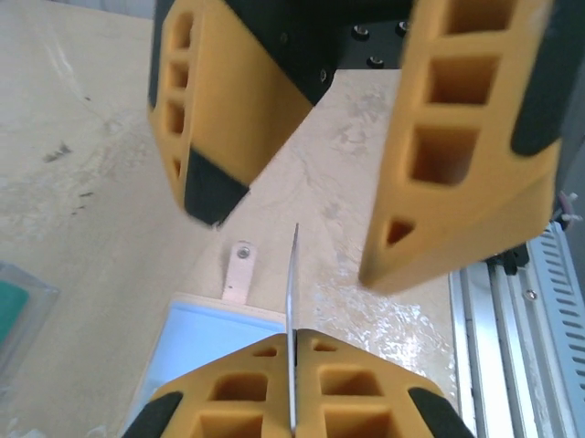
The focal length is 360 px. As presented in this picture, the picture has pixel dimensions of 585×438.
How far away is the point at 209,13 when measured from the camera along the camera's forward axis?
9.4cm

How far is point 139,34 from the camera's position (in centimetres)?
55.4

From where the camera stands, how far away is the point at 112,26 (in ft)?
1.844

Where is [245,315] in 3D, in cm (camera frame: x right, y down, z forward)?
(-3.7, 8.3, 30.1)

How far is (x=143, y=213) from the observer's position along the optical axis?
0.359 metres

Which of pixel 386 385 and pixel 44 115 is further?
pixel 44 115

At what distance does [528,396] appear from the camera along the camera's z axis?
0.939 ft

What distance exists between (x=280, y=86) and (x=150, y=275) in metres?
0.254

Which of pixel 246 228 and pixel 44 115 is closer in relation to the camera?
pixel 246 228

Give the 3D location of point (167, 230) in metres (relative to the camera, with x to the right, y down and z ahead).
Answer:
(-0.119, 0.013, 0.349)

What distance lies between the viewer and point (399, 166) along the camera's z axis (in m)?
0.063

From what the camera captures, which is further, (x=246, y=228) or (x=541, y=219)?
(x=246, y=228)

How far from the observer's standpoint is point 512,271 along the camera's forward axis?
344 mm

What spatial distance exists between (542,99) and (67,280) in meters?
0.355

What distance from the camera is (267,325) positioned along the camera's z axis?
0.298m

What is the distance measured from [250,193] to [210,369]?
320 millimetres

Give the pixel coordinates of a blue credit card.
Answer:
(289, 303)

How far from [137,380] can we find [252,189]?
0.688ft
